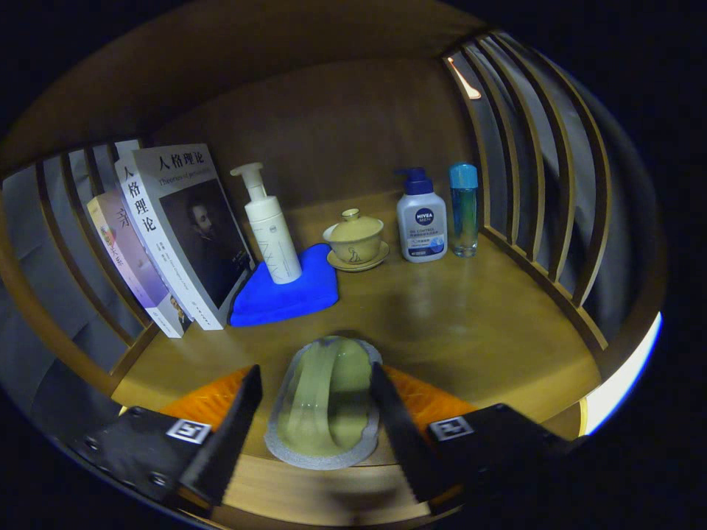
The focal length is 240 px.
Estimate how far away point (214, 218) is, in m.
0.30
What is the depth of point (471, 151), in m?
0.26
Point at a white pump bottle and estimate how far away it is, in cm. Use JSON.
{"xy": [265, 216], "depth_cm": 27.5}
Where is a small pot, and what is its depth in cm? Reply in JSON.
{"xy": [353, 240], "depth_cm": 28.7}
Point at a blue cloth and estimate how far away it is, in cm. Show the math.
Location: (269, 302)
Opposite edges: (235, 298), (335, 273)
Size in pixels = √((335 - 235)² + (298 - 273)²) = 103 px
Actual size ≈ 13.0 cm
Distance from the camera = focal length × actual size / size in pixels = 240 × 13.0 / 103 = 30.3 cm
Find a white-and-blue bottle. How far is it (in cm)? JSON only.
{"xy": [422, 207], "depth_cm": 25.8}
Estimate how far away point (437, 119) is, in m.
0.25
